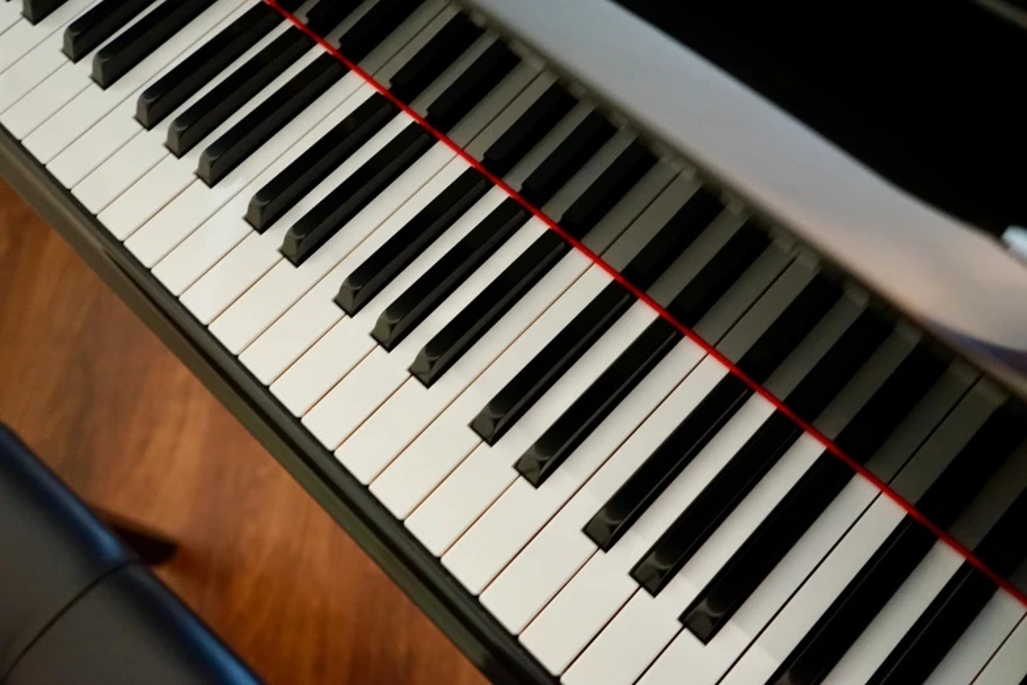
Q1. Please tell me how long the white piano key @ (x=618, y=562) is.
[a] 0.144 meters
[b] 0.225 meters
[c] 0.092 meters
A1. [a] 0.144 meters

